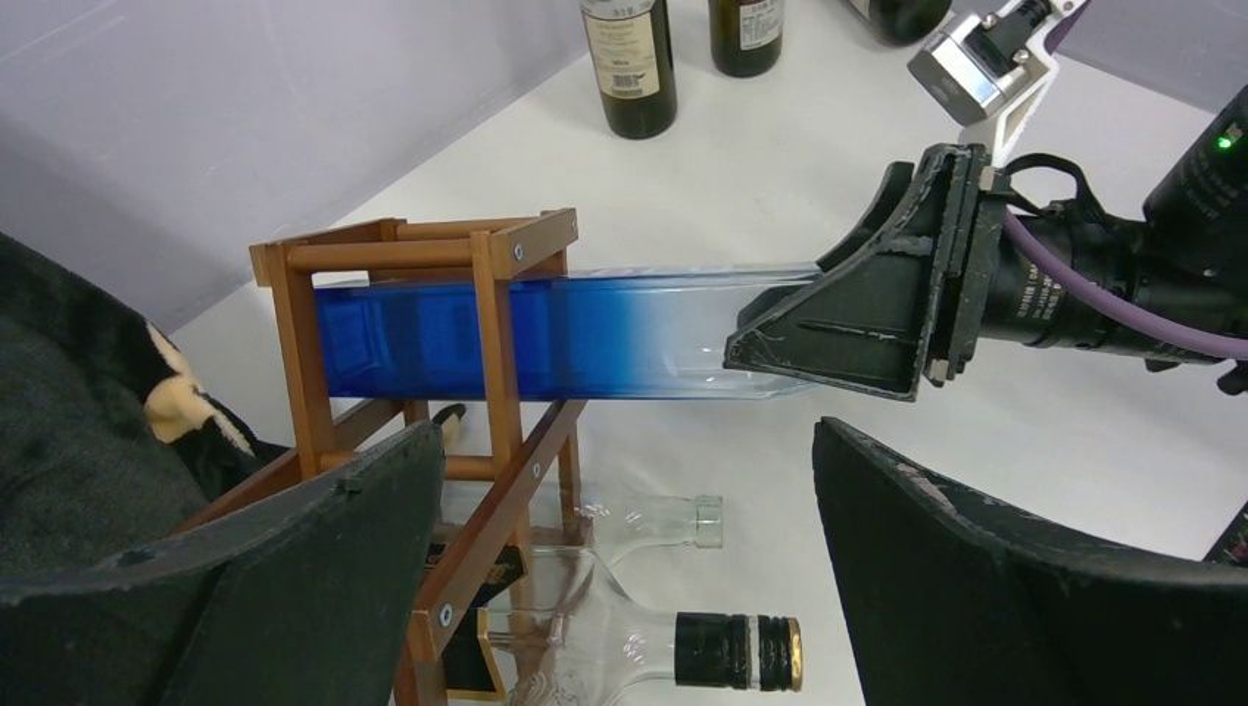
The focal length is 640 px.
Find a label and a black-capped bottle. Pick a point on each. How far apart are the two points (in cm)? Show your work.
Label: pixel (621, 37), depth ≈ 54.1 cm
Black-capped bottle: pixel (639, 103), depth ≈ 60.0 cm
Difference across the image ≈ 3.7 cm
Depth difference = 60.0 − 54.1 = 5.9 cm
Distance = √(difference across the image² + depth difference²) = √(3.7² + 5.9²) = 7.0 cm
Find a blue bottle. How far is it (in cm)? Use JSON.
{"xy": [621, 330], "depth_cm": 31.7}
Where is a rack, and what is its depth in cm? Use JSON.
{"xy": [501, 250], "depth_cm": 27.8}
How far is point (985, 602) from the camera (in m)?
0.08
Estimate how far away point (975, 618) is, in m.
0.08
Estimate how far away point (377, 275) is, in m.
0.34
